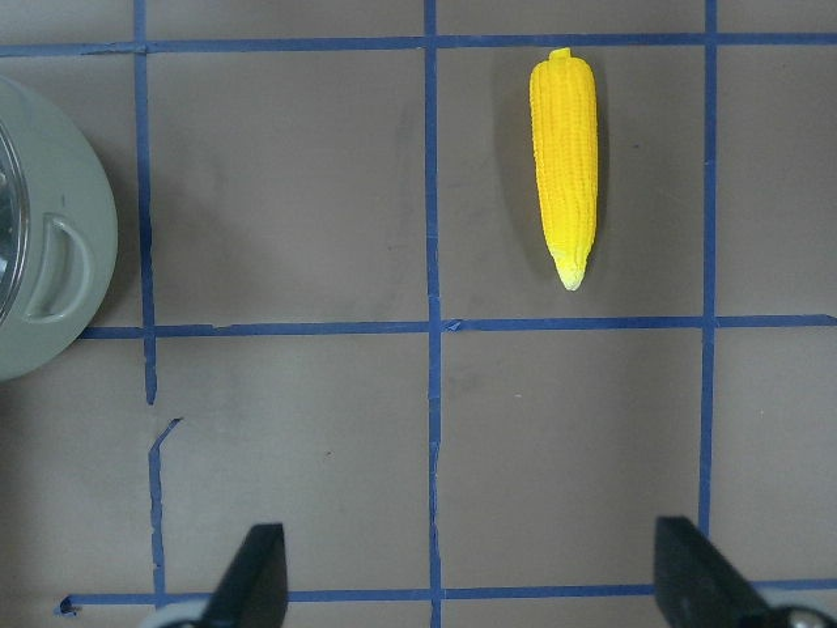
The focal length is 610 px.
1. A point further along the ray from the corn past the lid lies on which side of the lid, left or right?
left
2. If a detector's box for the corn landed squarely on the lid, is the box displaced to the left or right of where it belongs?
left
